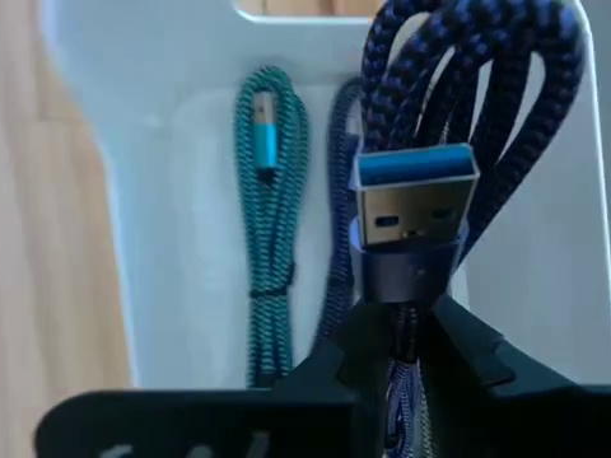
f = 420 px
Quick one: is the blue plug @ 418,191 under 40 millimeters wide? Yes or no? Yes
